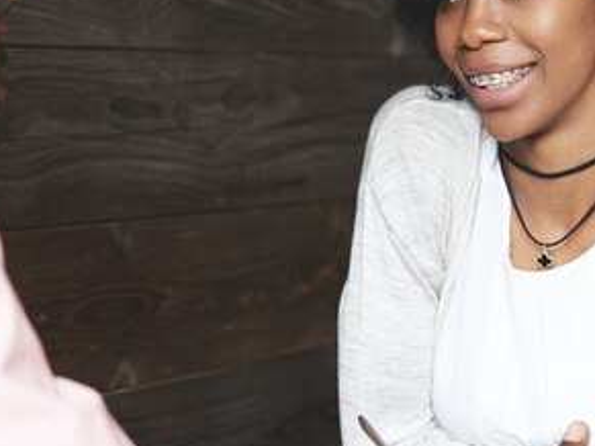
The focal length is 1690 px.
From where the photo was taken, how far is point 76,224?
235 centimetres

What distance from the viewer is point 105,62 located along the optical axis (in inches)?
94.1

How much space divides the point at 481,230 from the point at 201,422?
788mm

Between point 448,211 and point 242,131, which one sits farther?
point 242,131

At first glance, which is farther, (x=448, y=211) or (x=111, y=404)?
(x=111, y=404)

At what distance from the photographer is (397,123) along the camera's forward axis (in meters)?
2.10

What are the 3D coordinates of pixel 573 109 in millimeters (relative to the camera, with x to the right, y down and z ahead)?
(323, -133, 1992)

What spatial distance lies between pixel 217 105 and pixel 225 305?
0.32 metres

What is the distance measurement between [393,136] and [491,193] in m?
0.14

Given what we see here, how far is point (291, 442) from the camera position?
2924mm

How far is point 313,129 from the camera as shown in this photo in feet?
9.55

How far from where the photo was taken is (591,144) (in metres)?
2.00

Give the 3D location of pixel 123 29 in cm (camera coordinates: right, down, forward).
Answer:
(-25, -28, 242)

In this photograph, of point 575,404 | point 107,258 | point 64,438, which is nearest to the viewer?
point 64,438

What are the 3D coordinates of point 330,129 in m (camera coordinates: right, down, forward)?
(0.06, -0.16, 2.96)

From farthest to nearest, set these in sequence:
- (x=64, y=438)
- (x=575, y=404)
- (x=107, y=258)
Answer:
(x=107, y=258), (x=575, y=404), (x=64, y=438)

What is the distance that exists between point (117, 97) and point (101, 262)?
24 cm

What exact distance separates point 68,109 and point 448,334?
668 mm

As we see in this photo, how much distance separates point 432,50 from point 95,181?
0.51 meters

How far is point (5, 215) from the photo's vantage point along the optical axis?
7.27 ft

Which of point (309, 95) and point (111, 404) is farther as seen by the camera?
point (309, 95)

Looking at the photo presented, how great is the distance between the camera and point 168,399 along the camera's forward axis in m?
2.56

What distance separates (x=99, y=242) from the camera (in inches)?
94.1
